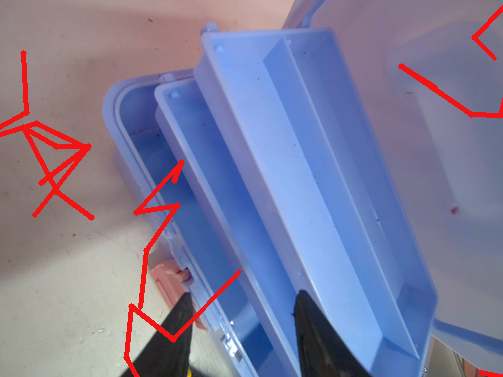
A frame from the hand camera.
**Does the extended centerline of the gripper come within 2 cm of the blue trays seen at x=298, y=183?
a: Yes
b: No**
b

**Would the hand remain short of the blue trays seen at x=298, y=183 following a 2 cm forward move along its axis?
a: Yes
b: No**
a

